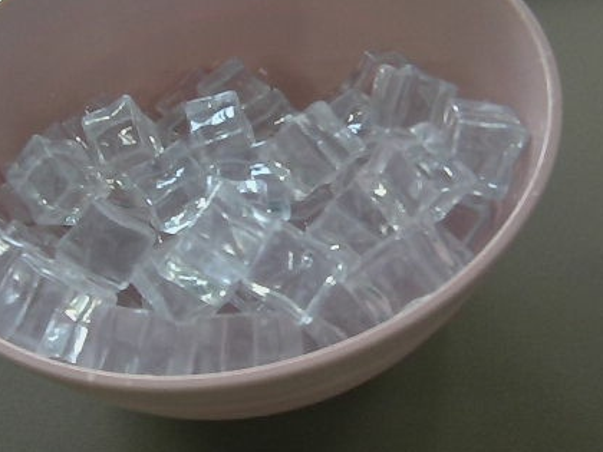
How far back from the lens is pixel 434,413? 9.4 inches from the camera.
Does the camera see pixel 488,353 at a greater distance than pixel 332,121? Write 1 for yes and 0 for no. 1
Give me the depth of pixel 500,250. The depth is 6.3 inches.
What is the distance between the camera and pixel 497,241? It's roughly 6.3 inches from the lens.
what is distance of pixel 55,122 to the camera Pixel 55,122 sits about 10.0 inches away.
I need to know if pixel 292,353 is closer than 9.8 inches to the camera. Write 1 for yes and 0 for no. 1
